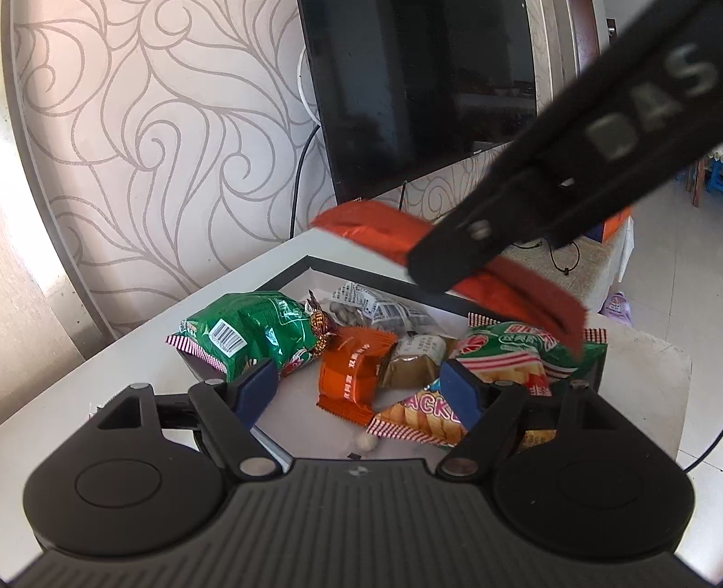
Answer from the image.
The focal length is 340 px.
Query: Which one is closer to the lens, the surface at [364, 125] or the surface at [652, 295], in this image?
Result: The surface at [364, 125].
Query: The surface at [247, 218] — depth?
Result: 57.0 centimeters.
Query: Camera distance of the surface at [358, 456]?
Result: 20.8 centimeters.
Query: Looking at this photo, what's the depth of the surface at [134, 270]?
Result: 46.2 centimeters.
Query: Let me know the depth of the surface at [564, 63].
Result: 113.9 centimeters.
